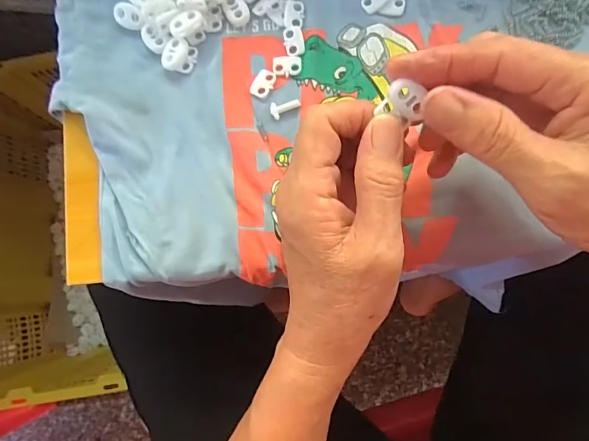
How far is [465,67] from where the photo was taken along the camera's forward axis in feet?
0.586

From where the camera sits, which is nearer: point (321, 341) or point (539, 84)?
point (539, 84)

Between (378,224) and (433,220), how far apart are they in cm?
7.9

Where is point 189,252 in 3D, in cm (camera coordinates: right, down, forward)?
(-6.5, 2.0, 26.9)

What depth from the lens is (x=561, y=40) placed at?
0.260 meters

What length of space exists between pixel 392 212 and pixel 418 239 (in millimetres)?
72

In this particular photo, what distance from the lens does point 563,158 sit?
0.166m

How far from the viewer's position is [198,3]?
27.5 cm

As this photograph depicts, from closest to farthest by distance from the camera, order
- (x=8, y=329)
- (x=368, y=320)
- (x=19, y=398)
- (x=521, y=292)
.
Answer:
(x=368, y=320)
(x=521, y=292)
(x=19, y=398)
(x=8, y=329)

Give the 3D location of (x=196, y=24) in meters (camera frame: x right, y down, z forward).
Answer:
(-0.062, -0.125, 0.277)

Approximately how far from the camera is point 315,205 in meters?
0.194

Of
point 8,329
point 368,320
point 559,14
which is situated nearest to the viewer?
point 368,320

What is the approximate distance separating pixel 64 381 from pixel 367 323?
763mm

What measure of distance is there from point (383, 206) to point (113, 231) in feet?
0.573

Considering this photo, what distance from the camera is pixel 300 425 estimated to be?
222mm

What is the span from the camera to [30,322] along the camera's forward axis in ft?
2.413

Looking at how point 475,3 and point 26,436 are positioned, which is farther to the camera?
point 26,436

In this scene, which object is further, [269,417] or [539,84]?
[269,417]

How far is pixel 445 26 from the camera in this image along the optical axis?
0.880ft

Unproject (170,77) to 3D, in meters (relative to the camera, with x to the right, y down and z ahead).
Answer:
(-0.081, -0.094, 0.284)

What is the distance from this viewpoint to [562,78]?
0.166m

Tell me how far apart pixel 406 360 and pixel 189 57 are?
657mm

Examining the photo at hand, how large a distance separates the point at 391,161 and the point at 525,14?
6.34 inches
